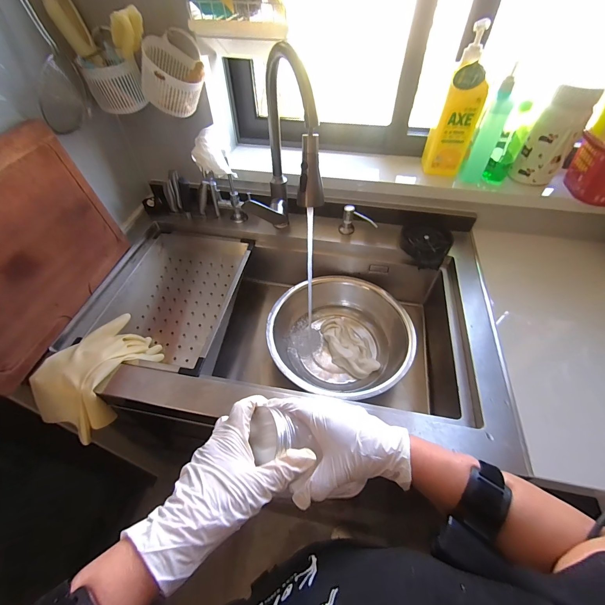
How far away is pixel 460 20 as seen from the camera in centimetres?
64.8

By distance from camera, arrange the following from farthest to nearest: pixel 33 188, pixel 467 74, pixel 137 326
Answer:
pixel 137 326 > pixel 467 74 > pixel 33 188

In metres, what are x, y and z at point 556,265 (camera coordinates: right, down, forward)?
(0.753, -0.108, 0.908)

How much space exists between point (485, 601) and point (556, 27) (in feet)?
3.967

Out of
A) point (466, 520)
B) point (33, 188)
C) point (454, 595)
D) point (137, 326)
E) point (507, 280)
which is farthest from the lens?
point (507, 280)

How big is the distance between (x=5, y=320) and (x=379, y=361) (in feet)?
2.440

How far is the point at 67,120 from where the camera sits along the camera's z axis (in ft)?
2.058

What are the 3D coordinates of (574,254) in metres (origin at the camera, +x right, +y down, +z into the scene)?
(0.757, -0.134, 0.852)

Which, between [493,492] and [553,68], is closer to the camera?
[493,492]

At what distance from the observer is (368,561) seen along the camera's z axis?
9.79 inches

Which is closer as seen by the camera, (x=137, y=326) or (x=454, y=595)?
(x=454, y=595)

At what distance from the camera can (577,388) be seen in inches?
41.20

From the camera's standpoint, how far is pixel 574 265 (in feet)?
2.834

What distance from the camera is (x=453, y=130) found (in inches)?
27.30

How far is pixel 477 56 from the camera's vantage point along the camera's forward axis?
605mm

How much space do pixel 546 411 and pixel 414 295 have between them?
2.470 ft

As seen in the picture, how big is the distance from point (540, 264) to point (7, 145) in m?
1.314

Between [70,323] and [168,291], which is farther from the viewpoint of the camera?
[168,291]

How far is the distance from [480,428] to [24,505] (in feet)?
4.532

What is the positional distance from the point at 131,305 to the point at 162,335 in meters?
0.131

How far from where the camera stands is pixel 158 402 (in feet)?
1.739

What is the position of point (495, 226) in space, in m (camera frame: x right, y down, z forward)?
(0.633, -0.248, 1.004)

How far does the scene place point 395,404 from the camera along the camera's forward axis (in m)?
0.822
